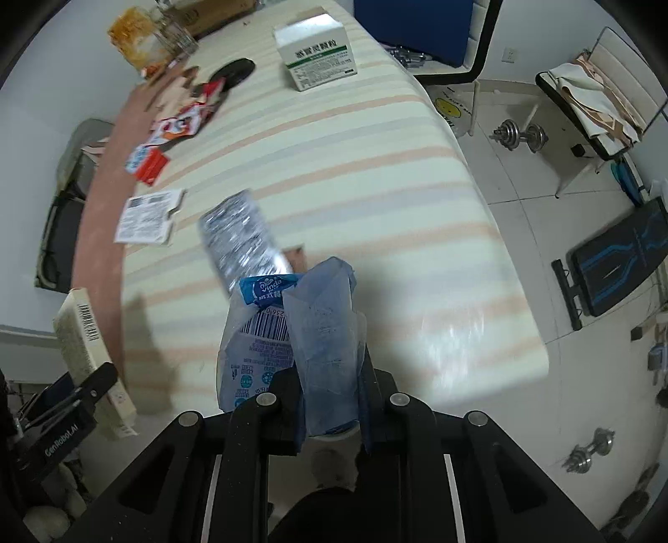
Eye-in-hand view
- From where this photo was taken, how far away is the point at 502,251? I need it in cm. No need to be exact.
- Roughly 18 cm from the viewpoint.
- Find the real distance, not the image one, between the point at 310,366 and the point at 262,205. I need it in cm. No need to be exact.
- I get 18 cm.
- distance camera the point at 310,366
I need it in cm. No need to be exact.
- Close to 9 cm.
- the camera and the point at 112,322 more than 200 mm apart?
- yes
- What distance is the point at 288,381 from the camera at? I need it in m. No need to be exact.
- About 0.09 m from the camera.
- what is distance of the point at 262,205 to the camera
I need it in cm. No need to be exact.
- It's about 23 cm away.
